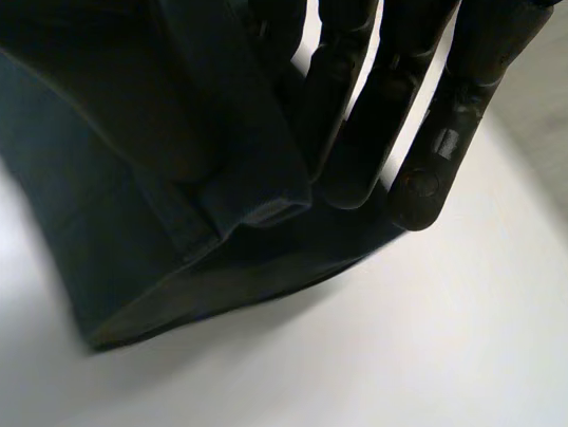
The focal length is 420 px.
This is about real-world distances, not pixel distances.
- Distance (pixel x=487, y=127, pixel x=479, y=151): 0.088 m
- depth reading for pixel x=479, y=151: 0.568 m
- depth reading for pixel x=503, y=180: 0.565 m
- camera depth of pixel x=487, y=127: 0.630 m
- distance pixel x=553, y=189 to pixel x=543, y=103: 0.124 m
